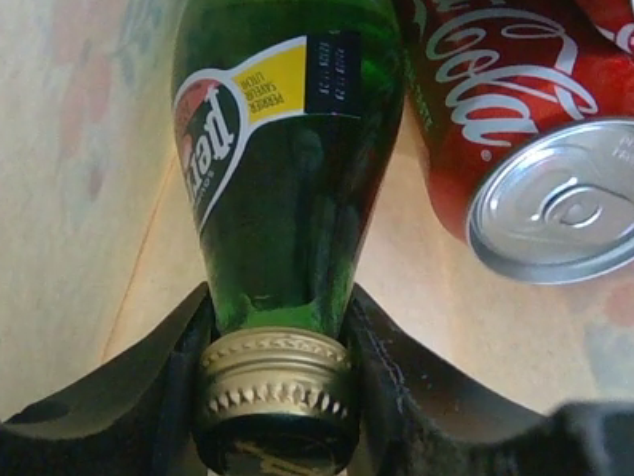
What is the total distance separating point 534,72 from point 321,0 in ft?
0.166

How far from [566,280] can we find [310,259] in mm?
86

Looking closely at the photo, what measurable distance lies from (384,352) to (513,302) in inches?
4.39

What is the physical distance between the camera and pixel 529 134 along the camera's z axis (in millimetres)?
139

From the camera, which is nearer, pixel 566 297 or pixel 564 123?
pixel 564 123

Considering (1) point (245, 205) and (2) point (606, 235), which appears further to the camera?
(2) point (606, 235)

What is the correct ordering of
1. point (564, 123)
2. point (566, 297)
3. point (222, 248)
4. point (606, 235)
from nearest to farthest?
point (222, 248) < point (564, 123) < point (606, 235) < point (566, 297)

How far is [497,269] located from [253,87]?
0.081 m

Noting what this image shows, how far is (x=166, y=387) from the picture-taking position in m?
0.083

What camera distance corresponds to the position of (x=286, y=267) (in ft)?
0.364

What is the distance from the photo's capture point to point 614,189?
15.0 centimetres

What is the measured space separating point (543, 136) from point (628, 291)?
0.201ft

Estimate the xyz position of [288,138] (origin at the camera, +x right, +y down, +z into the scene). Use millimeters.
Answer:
(-6, -19, 120)

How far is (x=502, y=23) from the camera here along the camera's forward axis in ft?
0.510

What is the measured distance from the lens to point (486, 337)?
198 millimetres

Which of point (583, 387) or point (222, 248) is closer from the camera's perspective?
point (222, 248)

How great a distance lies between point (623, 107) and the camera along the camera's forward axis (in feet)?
0.452

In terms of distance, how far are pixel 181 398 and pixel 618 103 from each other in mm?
113

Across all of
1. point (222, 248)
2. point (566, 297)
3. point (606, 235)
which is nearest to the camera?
point (222, 248)

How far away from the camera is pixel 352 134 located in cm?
12.6

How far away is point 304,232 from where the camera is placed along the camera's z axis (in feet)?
0.377

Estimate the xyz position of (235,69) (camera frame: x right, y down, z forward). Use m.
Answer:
(-0.017, -0.035, 0.126)

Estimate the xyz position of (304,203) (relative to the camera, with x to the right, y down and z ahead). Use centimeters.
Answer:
(-0.3, -0.7, 11.7)
